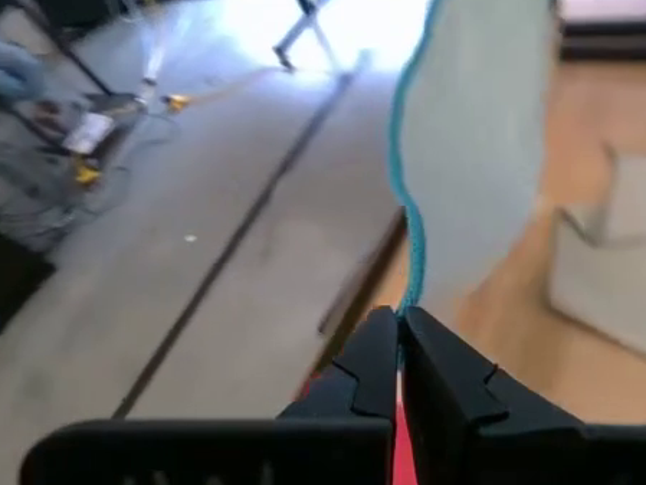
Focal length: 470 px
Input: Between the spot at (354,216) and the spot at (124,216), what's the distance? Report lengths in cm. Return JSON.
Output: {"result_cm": 134.5}
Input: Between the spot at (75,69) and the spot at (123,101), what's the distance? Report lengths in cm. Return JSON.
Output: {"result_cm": 66.7}
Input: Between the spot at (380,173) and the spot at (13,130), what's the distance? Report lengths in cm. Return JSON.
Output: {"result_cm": 230.9}
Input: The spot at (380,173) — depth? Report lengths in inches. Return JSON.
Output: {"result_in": 75.8}
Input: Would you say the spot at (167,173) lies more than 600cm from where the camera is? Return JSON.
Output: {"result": false}
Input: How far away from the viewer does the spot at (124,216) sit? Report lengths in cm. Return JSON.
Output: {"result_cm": 252.6}
